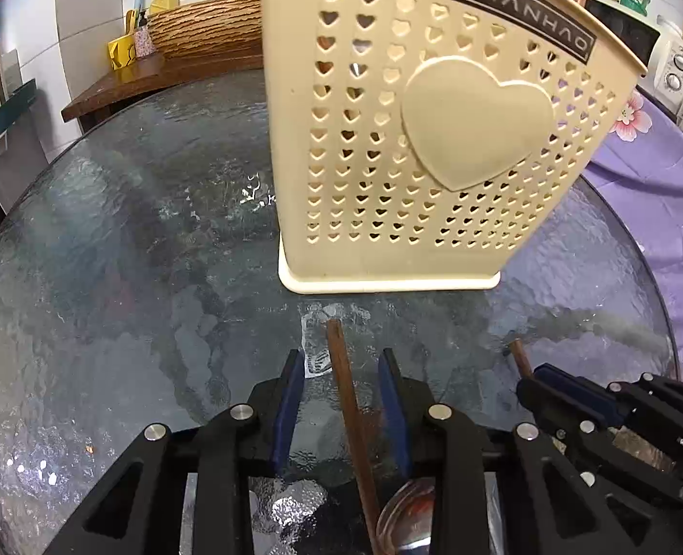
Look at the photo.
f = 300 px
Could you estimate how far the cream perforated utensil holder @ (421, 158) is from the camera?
9 centimeters
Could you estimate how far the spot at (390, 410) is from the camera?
9 centimeters
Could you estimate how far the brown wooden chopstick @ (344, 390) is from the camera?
12 centimeters
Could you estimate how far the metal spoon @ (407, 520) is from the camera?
8 centimeters
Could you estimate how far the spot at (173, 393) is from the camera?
12 centimeters
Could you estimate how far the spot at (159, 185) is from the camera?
20 centimeters
